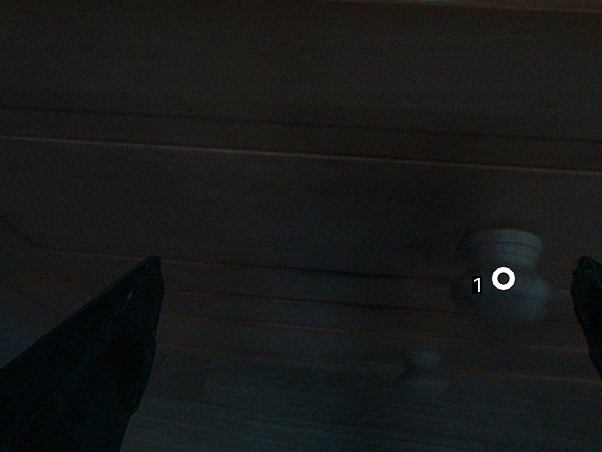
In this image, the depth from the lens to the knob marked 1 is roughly 0.11 m.
